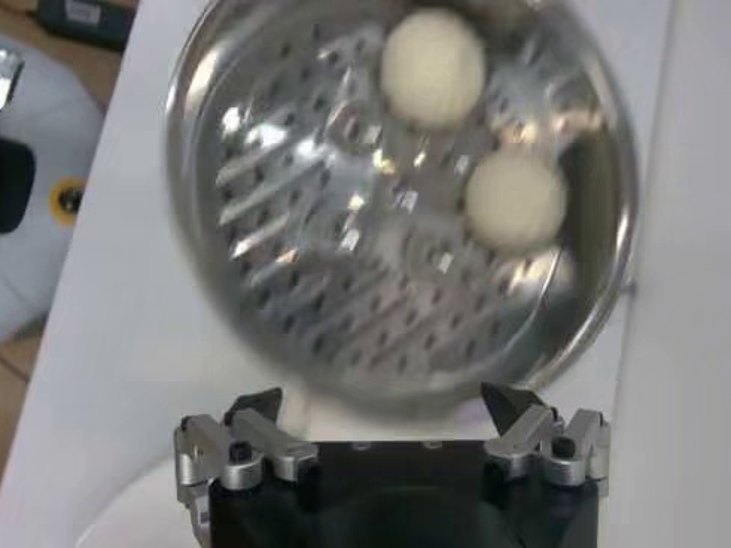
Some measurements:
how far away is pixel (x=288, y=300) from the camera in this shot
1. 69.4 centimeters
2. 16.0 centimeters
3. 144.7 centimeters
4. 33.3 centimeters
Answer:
4.
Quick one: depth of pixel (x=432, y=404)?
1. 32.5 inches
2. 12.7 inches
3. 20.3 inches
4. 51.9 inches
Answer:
2.
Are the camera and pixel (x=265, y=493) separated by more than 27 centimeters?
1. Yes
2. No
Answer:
2.
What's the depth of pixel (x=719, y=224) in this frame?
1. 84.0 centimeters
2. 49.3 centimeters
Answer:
2.
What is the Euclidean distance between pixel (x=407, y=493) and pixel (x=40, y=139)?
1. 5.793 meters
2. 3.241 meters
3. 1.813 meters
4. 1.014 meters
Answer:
4.
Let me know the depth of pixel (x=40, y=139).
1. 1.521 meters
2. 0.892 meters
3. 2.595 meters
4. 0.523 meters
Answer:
2.
